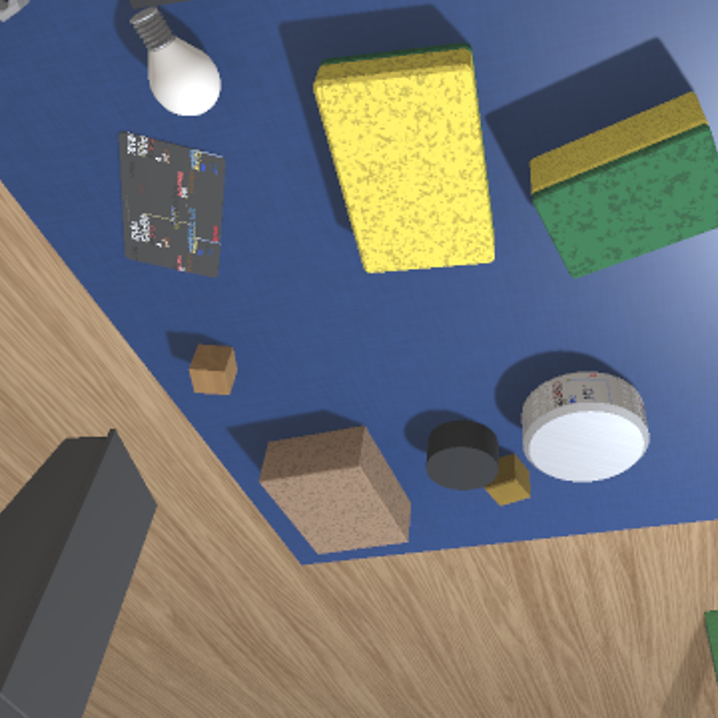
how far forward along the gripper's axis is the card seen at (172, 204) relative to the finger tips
294 millimetres.
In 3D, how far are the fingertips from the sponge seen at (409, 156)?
I'd put it at 289 millimetres.
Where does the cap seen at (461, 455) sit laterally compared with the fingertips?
I'd say 9 millimetres to the left.
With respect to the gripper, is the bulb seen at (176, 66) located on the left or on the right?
I'd say left.
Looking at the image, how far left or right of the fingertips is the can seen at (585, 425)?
Close to 73 millimetres to the right.
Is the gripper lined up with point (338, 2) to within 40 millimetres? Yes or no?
no
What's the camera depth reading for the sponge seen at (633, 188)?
Close to 364 millimetres.
